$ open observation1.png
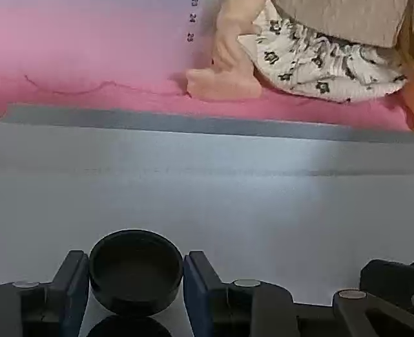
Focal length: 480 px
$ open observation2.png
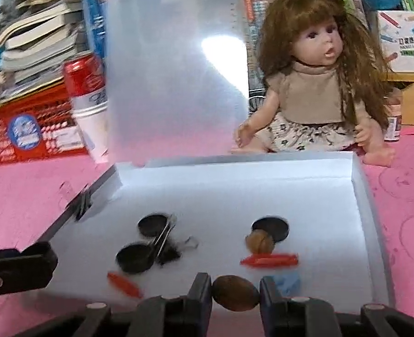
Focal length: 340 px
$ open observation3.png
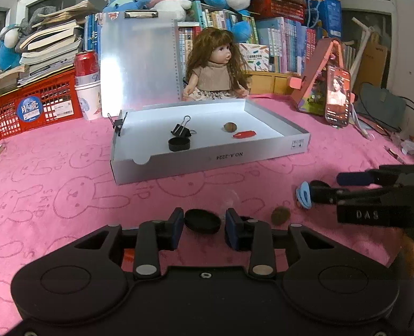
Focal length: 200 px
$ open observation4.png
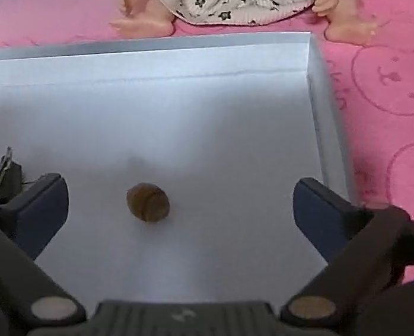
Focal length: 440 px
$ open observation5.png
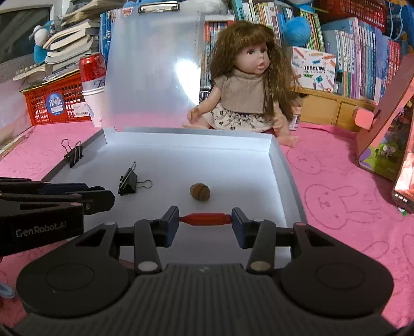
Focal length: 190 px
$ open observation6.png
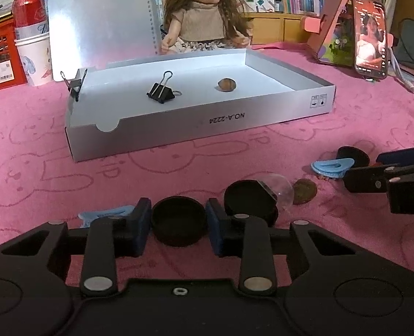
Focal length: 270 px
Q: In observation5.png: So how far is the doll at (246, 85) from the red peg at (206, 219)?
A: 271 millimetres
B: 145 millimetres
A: A
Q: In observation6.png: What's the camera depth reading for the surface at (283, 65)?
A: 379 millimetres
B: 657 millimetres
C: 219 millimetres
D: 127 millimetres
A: A
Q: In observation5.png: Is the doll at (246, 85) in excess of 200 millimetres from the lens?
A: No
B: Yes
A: B
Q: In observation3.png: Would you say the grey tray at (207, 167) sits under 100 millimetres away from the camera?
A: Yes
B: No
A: B
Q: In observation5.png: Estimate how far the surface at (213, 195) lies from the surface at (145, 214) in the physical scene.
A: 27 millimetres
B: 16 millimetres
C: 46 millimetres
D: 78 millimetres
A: D
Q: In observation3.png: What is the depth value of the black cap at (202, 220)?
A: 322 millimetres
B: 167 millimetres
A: B
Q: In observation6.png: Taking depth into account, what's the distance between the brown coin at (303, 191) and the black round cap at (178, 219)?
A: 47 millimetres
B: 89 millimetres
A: B
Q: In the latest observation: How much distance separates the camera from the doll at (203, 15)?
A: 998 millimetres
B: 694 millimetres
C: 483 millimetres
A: C
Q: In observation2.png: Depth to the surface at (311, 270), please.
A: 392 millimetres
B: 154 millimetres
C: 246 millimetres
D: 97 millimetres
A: C
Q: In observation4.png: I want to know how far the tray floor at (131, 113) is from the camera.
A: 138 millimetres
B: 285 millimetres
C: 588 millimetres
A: B
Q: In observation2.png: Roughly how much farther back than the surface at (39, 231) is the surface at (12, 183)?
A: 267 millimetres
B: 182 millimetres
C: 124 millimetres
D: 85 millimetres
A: B
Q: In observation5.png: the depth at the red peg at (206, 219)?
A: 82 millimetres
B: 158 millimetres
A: B
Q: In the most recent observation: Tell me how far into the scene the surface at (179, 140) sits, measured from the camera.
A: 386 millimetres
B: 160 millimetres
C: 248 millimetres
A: C
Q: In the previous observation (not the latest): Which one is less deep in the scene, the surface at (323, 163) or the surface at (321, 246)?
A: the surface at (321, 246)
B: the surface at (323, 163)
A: A
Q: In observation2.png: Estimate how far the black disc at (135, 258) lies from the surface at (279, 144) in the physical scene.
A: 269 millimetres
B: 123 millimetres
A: A
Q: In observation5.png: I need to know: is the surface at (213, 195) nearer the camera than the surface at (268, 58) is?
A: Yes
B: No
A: A
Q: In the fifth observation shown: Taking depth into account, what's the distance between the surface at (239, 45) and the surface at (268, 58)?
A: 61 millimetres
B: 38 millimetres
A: A
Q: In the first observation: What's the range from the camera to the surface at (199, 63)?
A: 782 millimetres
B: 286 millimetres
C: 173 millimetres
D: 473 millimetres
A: B
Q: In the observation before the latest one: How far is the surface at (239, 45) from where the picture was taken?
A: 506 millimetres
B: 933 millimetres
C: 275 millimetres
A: C
